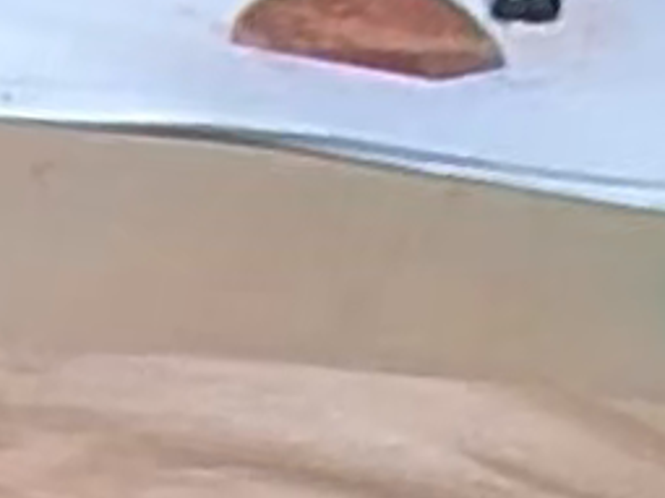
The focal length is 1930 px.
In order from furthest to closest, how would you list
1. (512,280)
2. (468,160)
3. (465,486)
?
(468,160) → (512,280) → (465,486)

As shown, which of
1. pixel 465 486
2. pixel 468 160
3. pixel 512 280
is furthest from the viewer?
pixel 468 160

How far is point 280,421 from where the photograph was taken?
69.8 centimetres

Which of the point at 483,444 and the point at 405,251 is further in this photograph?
the point at 405,251

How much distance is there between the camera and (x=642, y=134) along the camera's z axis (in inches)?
34.65

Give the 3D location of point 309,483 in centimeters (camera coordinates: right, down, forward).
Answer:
(-0.8, 8.3, 67.8)

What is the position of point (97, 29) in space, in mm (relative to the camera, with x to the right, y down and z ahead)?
(-109, -102, 895)

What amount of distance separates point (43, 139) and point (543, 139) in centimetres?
22.5

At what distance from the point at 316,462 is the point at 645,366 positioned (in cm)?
14.1

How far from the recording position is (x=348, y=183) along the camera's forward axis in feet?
2.77

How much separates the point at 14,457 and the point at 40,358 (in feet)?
0.17

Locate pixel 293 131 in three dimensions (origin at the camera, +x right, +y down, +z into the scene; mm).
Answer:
(-17, -52, 852)

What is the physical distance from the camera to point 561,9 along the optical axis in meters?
0.96

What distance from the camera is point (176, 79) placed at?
0.87 m

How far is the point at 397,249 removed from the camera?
31.58 inches

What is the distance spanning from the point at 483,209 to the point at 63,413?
0.24 meters

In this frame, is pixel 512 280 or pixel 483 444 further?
pixel 512 280

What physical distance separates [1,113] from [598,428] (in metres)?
0.30

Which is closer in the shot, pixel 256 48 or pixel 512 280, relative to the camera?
pixel 512 280

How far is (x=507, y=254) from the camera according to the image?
0.81 m

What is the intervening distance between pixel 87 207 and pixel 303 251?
0.09 m

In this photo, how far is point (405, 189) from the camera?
2.777ft

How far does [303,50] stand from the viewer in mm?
895
